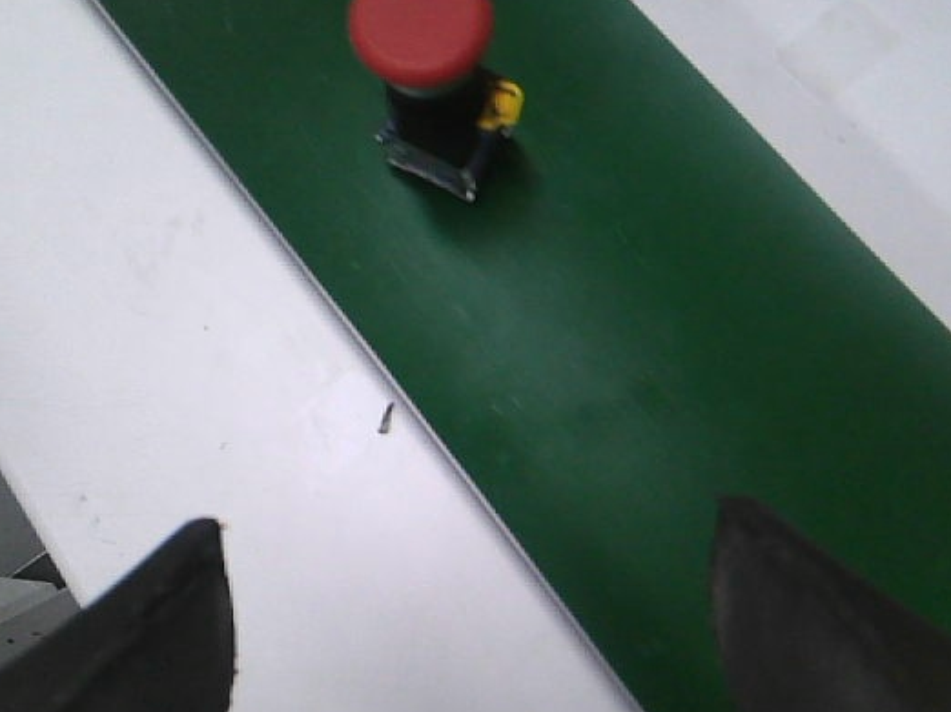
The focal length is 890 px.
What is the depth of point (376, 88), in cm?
31.1
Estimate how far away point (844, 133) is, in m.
0.37
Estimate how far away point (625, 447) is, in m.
0.28
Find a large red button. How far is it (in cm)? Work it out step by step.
Position in the image: (419, 11)
Edges: (350, 20), (492, 20)
Apparent size = 492 - 350 = 142 px
Actual size ≈ 3.7 cm
Depth = focal length · actual size / apparent size = 890 · 3.7 / 142 = 23.2 cm
